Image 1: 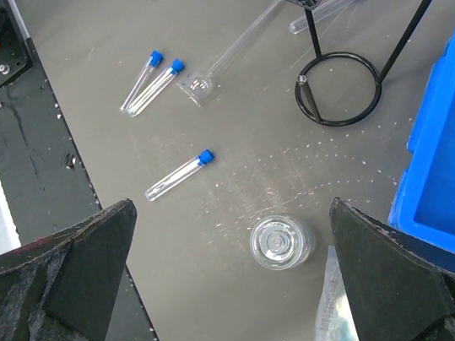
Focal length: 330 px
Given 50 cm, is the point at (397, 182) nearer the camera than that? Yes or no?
Yes
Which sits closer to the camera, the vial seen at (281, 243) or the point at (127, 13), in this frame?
The vial seen at (281, 243)
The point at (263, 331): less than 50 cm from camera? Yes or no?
Yes
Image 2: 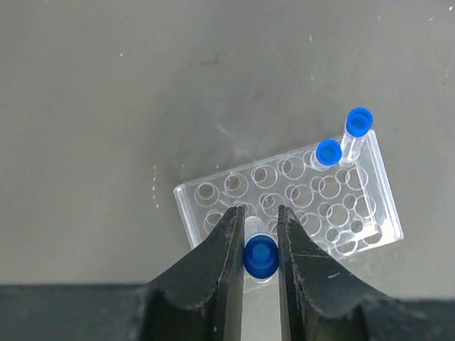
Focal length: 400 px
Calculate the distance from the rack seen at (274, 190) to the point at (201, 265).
19.1 cm
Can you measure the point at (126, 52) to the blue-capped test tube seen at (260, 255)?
19.1 cm
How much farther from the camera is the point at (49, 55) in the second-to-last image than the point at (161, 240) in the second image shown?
18.4 cm
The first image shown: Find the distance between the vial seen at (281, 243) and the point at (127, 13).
36.4 cm
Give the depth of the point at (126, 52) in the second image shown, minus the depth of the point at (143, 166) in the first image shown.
-11.2 cm
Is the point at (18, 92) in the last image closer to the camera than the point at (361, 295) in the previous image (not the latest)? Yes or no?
No
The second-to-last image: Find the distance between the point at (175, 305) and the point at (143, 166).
15.5 cm
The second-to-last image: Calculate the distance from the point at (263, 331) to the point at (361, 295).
22.8 cm
